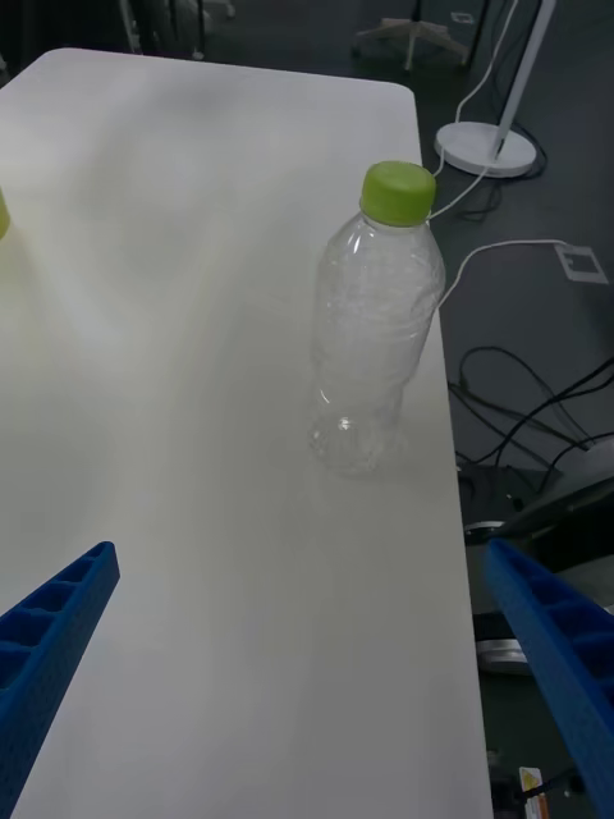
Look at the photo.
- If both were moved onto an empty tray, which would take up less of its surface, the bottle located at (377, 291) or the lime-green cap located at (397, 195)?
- the lime-green cap
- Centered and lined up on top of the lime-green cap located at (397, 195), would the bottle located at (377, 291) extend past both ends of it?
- yes
